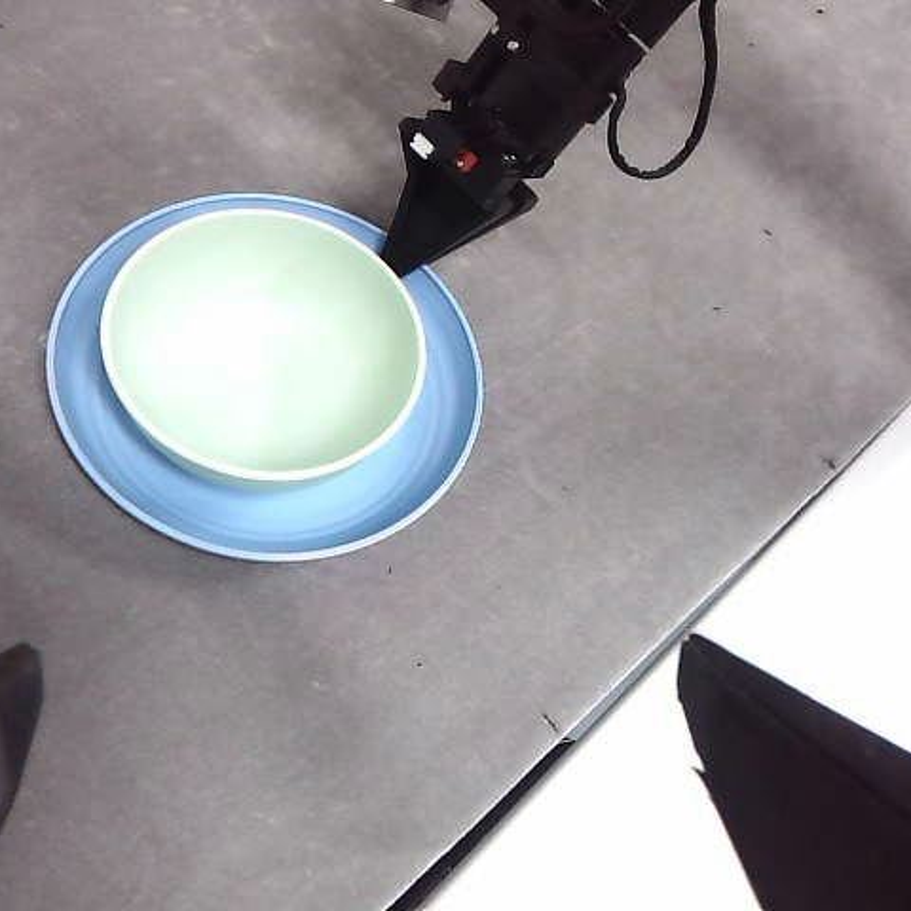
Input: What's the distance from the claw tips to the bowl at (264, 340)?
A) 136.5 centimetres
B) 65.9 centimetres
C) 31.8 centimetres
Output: C) 31.8 centimetres
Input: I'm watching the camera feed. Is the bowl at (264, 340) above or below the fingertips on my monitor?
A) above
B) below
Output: A) above
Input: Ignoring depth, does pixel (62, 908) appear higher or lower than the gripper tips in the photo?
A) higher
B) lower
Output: B) lower
